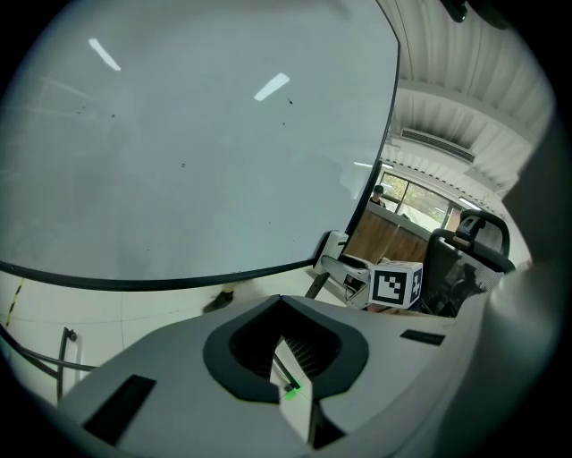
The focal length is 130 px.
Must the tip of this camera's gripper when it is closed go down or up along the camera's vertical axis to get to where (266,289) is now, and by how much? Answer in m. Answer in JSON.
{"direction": "down", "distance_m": 0.577}

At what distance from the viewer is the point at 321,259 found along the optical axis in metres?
0.316

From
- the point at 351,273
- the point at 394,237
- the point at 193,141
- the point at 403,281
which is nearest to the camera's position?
the point at 193,141

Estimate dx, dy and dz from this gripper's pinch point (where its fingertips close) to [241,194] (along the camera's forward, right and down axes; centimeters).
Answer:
(4.8, -5.8, -8.9)

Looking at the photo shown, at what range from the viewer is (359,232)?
48.66 inches

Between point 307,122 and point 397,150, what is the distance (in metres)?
3.916

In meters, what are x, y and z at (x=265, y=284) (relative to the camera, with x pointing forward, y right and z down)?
(1.271, -0.169, 0.597)

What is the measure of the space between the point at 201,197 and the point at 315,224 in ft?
0.696

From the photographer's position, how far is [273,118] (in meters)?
0.131

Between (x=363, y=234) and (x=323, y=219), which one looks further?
(x=363, y=234)

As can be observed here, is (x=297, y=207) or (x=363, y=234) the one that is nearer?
(x=297, y=207)

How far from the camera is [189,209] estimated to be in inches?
5.07

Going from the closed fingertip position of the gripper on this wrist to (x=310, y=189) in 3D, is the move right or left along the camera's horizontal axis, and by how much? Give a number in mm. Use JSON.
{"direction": "right", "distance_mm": 38}

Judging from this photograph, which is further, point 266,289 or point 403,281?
point 266,289

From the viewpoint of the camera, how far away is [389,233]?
104.9cm

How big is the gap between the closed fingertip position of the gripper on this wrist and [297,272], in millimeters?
1608

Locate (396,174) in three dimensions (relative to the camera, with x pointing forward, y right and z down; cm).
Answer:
(378.9, 400.1, -173.5)

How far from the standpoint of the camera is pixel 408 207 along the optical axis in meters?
3.629

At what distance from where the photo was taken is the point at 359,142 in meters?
0.238

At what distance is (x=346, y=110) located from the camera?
178mm

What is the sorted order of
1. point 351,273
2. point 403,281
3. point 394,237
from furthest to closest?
1. point 394,237
2. point 351,273
3. point 403,281

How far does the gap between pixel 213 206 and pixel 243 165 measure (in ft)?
0.190

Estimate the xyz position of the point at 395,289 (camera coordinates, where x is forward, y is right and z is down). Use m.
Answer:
(0.160, 0.172, 0.100)

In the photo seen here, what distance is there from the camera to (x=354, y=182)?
11.48 inches

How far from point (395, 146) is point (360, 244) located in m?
2.826

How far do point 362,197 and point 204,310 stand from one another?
3.858ft

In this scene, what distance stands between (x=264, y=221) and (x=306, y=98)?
0.178m
